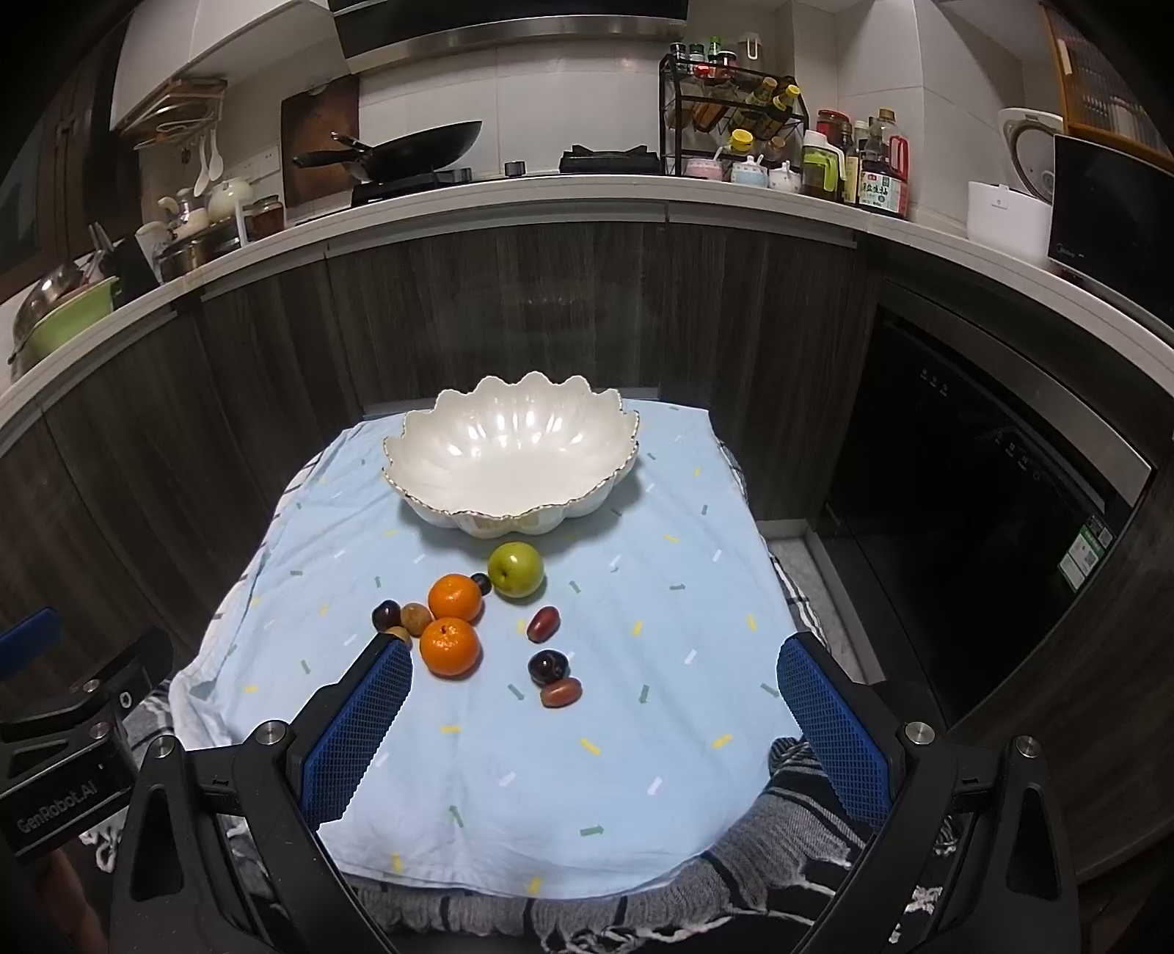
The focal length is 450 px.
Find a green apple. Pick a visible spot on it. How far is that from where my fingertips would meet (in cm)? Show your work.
Where the fingertips would meet: at (597, 630), depth: about 12.9 cm
Green apple: at (516, 569), depth: about 36.9 cm
Ahead = object depth - fingertip depth = 36.9 - 12.9 = 24.0 cm
Right of the fingertips: about -6.6 cm
Down from the fingertips: about 1.7 cm
Total distance = sqrt(ahead^2 + right^2 + down^2) = sqrt(24.0^2 + (-6.6)^2 + 1.7^2) = 24.9 cm
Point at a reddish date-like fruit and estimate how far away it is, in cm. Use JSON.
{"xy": [544, 624], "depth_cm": 35.2}
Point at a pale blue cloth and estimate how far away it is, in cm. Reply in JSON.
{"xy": [661, 734], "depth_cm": 28.6}
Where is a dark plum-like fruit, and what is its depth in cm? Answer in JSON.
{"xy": [547, 666], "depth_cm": 31.1}
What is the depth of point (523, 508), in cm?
47.9
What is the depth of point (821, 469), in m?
0.918
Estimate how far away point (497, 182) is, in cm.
54.8
